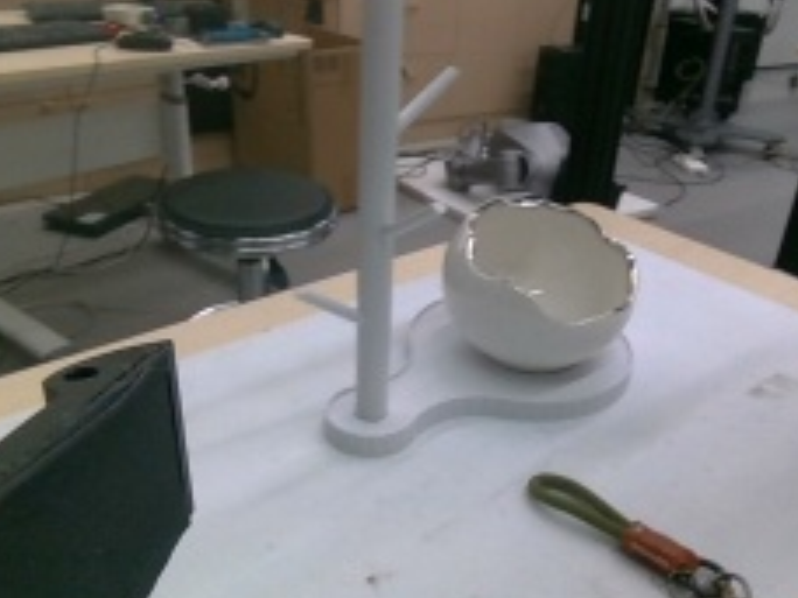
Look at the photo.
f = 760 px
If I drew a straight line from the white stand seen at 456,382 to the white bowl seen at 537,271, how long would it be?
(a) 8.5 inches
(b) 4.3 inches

(b)

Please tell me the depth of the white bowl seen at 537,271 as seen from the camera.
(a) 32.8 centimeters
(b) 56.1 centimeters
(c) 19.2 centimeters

(b)

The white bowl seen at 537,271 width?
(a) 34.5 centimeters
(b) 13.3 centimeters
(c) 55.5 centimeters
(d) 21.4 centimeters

(b)

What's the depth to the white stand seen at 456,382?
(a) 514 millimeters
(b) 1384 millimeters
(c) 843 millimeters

(a)

